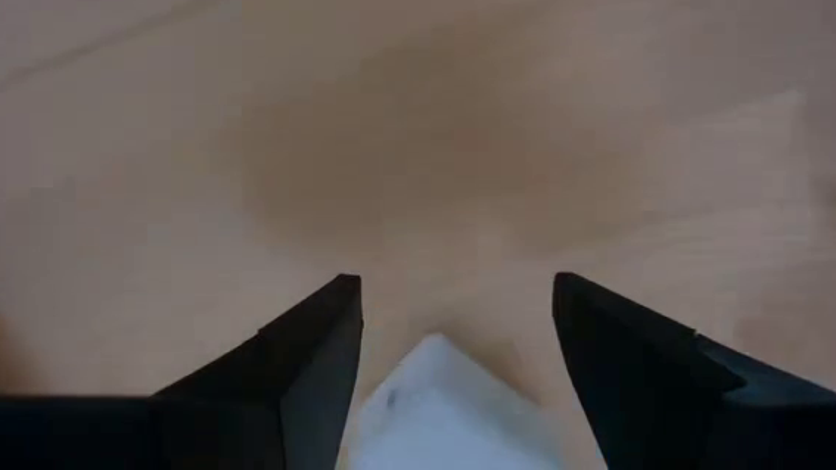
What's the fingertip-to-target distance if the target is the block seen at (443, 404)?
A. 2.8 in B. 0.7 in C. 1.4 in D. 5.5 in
C. 1.4 in
